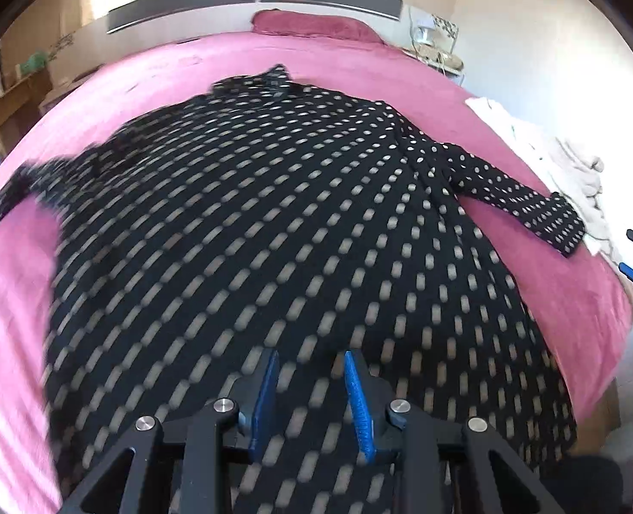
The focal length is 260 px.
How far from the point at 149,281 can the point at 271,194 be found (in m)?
0.118

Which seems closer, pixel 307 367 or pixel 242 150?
pixel 307 367

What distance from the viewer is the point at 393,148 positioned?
0.300 metres

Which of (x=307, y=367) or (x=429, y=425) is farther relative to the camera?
(x=307, y=367)

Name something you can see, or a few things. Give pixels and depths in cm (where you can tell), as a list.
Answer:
- pink bed (552,285)
- bedside stand (450,71)
- black polka-dot dress (273,225): 19.4 cm
- pink pillow (312,24)

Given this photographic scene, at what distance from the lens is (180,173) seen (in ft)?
0.702

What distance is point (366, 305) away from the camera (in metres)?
0.168

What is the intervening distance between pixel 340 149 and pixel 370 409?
263mm

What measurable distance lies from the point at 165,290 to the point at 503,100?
1.960m

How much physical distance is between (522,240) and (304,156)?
30.3cm

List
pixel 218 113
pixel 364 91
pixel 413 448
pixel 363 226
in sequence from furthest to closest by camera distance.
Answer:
1. pixel 364 91
2. pixel 218 113
3. pixel 363 226
4. pixel 413 448

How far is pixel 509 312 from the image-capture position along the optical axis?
182 mm

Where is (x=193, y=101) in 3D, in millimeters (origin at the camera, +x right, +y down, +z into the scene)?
(-166, -219, 289)

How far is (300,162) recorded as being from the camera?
0.813 ft

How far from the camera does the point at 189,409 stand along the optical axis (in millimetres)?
109

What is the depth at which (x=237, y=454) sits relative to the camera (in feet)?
0.183

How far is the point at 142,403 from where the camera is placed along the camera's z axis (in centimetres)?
10.3

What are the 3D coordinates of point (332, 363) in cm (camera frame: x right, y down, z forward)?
(0.9, 5.9, 14.0)
